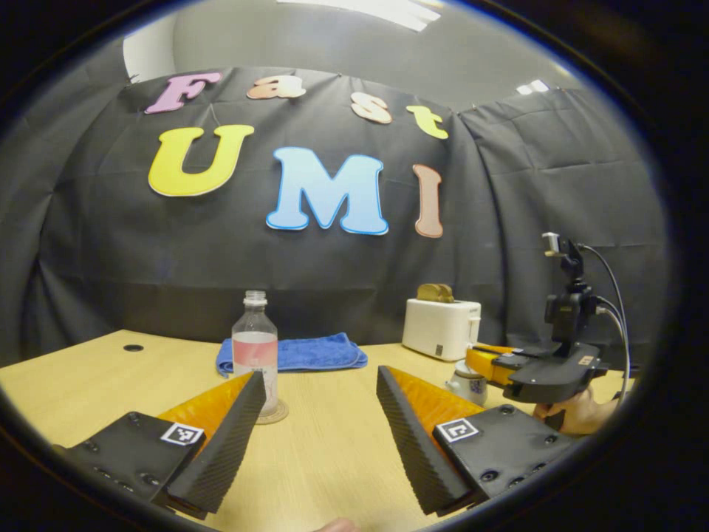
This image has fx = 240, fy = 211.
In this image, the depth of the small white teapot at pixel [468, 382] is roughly 290 millimeters.
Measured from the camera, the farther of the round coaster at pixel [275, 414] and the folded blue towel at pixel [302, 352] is the folded blue towel.
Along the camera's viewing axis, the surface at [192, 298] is 552 millimeters out.
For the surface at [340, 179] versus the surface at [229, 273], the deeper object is the surface at [340, 179].
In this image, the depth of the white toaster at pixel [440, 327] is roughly 578 millimeters.
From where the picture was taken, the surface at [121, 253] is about 464 millimeters away.
